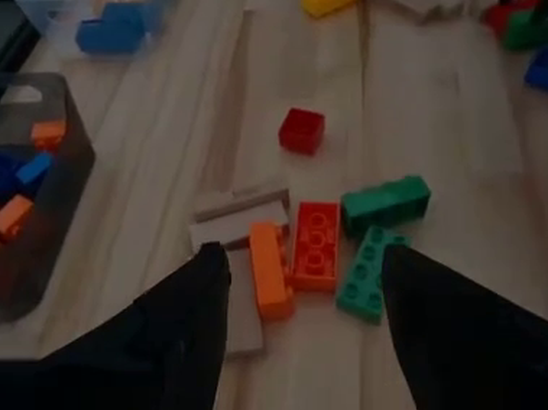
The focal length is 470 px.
To place a cup beside the green brick near (x=360, y=302) on the side away from the orange brick near (x=268, y=251), should it go left or right of the green brick near (x=360, y=302) in the image?
Answer:
right
Name the side of the orange brick near (x=268, y=251) where the green brick near (x=360, y=302) isn't, left or right.
Answer:
left
Using top-left origin pixel coordinates, which of the small red cube brick near (x=302, y=126) or the green brick near (x=360, y=302) has the minimum vertical coordinate?
Answer:
the small red cube brick
If you crop this photo from the top edge downward, is the orange brick near (x=268, y=251) the last of the two to be cut away, compared with the small red cube brick near (x=302, y=126)?
Answer:
yes
